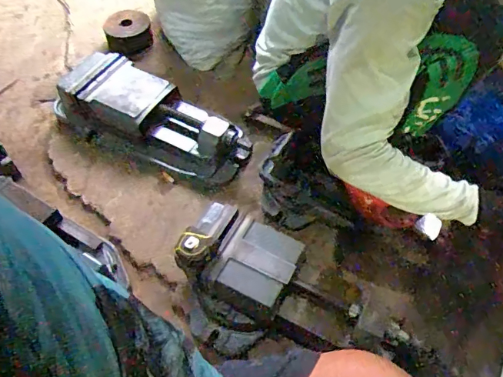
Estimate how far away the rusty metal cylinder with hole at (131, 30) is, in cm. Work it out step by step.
Endpoints: (104, 32), (152, 32)
True span ~ 17.6 cm
Span in pixels = 152 - 104 = 48 px
Focal length ~ 430 px
Depth = focal length * true span / span in pixels = 430 * 17.6 / 48 = 157.7 cm
